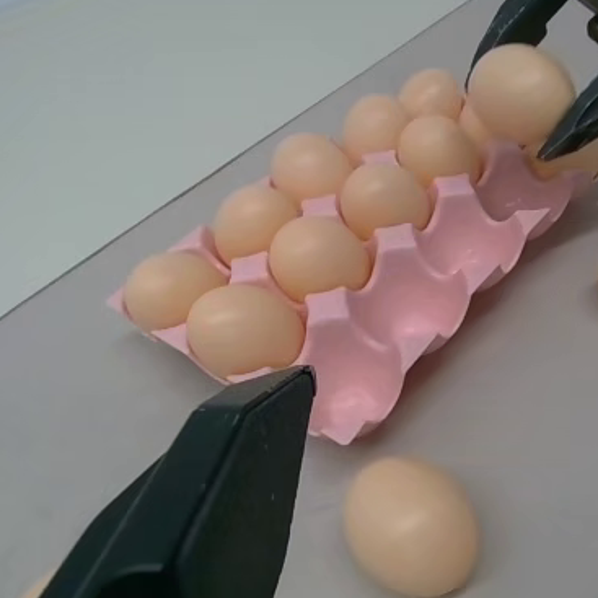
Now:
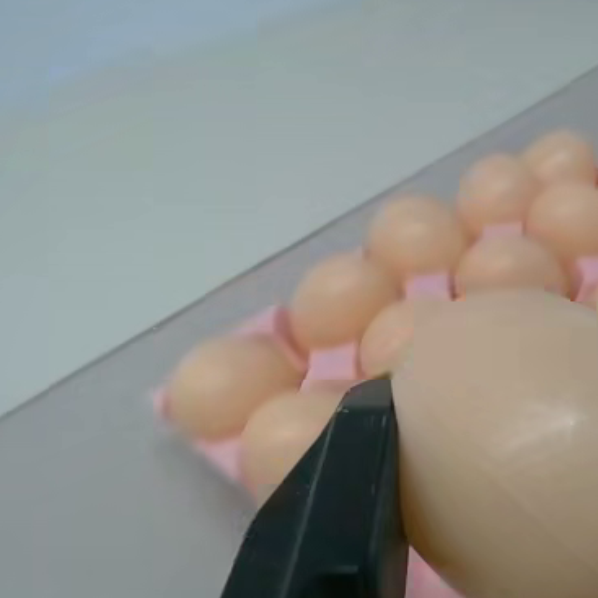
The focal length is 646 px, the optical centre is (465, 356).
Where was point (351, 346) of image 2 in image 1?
[262, 254]
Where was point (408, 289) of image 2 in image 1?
[305, 208]
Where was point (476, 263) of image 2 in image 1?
[354, 186]
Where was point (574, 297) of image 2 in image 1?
[432, 209]
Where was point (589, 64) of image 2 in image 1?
out of view
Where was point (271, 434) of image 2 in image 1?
[207, 317]
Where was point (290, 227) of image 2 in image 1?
[207, 158]
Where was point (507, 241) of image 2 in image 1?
[378, 168]
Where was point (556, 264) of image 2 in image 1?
[418, 184]
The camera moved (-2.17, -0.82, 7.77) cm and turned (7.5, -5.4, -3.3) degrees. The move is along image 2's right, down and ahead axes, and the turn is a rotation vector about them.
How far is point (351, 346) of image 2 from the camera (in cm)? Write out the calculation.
Same point in image 1: (262, 254)
Lens distortion: small
Without the rotation = (262, 254) rotated by (-7.5, 5.4, 3.3) degrees = (333, 331)
Parallax in x = 333 - 351 = -18 px
Pixels from centre = 333 - 465 = -132 px
Depth = (focal length * move right - pixels from centre * move ahead) / parallax = (646 * (-2.17) - (-132) * 7.77) / (-18) = (-1401.82 - (-1025.64)) / (-18) = -376.18 / (-18) = 20.9 cm
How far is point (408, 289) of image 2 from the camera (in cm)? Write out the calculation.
Same point in image 1: (305, 208)
Lens distortion: small
Without the rotation = (305, 208) rotated by (-7.5, 5.4, 3.3) degrees = (377, 290)
Parallax in x = 377 - 408 = -31 px
Pixels from centre = 377 - 465 = -88 px
Depth = (focal length * move right - pixels from centre * move ahead) / parallax = (646 * (-2.17) - (-88) * 7.77) / (-31) = (-1401.82 - (-683.76)) / (-31) = -718.06 / (-31) = 23.2 cm
